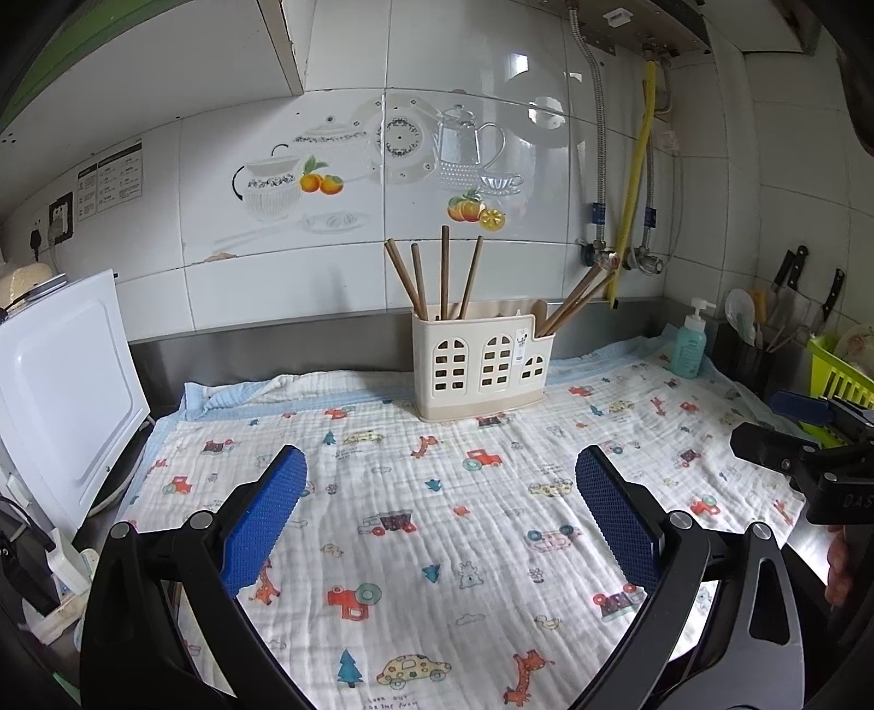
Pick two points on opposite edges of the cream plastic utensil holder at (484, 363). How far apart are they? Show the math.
Actual span ≈ 15.7 cm
Opposite edges: (480, 302), (488, 414)
Span in pixels = √((488 - 480)² + (414 - 302)²) = 112 px
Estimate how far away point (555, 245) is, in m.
0.571
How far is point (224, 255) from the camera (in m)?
0.422
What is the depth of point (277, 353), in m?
0.486
